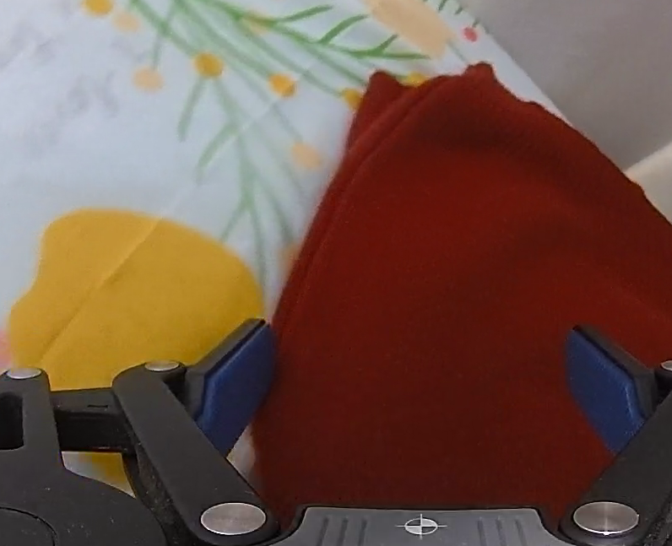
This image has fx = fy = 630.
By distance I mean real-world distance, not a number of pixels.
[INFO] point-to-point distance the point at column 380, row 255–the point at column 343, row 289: 0.017 meters.
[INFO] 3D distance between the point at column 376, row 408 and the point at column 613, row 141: 0.318 meters.
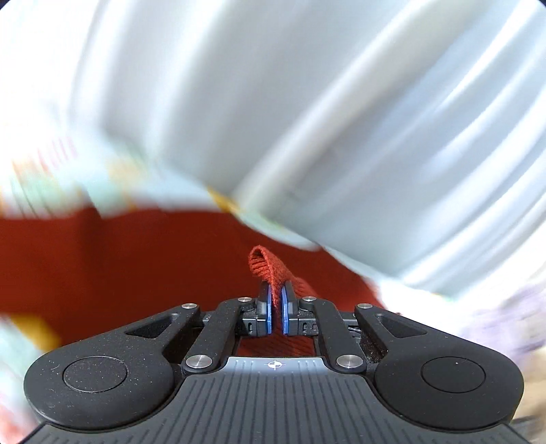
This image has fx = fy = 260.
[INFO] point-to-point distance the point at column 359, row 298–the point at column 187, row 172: 0.356 meters.
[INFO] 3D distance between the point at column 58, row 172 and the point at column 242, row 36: 0.305 meters.
